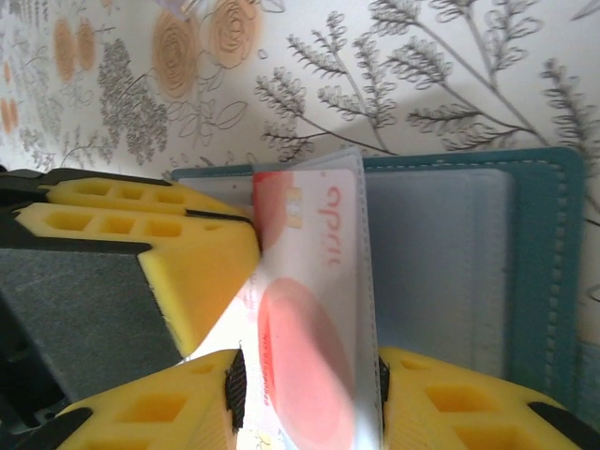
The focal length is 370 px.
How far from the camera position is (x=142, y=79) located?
185 mm

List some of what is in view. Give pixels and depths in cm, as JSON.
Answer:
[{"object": "open holder", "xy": [534, 281], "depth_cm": 8.1}, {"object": "card", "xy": [314, 272], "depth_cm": 10.2}]

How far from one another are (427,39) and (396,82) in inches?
0.48

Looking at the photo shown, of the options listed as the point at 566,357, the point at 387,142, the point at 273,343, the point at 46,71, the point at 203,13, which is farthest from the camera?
the point at 46,71

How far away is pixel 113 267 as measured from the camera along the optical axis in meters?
0.086

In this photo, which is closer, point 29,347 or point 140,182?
point 29,347

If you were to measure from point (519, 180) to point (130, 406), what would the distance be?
0.298 feet

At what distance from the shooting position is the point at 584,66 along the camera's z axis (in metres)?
0.071

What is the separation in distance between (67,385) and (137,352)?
2.0 centimetres

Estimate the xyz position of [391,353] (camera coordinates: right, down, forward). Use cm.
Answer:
(2.0, 2.9, 8.3)

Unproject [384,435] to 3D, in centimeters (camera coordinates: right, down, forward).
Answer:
(1.8, 4.6, 7.9)

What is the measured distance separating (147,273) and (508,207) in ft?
0.284

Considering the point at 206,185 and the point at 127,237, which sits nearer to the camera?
the point at 127,237

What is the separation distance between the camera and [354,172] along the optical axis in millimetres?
91

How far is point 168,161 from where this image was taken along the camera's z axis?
0.181 meters

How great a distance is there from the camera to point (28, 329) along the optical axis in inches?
3.44

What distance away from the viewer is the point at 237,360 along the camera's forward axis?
0.084 meters

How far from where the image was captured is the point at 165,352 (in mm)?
101
